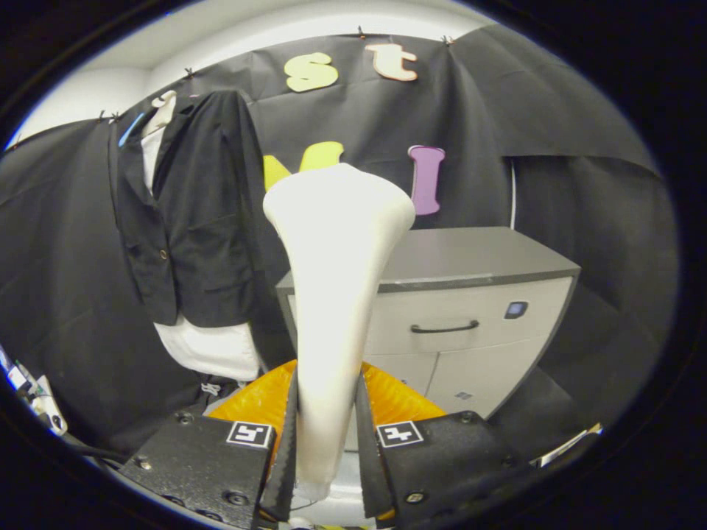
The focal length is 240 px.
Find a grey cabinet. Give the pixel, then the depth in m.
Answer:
(479, 294), 0.345 m

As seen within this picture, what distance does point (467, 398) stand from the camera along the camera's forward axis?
45.4 centimetres

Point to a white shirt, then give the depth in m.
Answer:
(210, 350), 0.451 m

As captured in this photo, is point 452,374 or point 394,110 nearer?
point 452,374

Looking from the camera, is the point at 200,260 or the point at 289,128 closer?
the point at 200,260

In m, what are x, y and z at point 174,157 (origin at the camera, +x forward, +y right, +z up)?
(0.342, -0.371, 0.270)

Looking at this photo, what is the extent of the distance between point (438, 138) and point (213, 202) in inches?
29.32

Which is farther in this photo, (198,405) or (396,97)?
(198,405)

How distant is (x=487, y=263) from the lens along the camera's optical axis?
37.5 cm

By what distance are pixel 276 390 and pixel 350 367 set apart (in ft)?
0.135

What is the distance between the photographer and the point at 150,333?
35.18 inches

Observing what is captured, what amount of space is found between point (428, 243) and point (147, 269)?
0.682 m

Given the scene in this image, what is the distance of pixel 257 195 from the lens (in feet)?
1.402

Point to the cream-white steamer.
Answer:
[335, 294]

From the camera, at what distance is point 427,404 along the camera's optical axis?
8.5cm

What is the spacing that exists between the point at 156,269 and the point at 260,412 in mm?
535

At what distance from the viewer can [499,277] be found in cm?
33.0

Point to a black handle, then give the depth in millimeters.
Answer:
(446,330), 352 millimeters

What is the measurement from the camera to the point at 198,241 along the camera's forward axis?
39.6 cm

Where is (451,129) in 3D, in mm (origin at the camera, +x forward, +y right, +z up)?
(662, 366, 553)

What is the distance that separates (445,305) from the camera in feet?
1.172

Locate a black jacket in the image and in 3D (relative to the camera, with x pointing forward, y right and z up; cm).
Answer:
(195, 221), at (38.8, -31.1, 10.3)
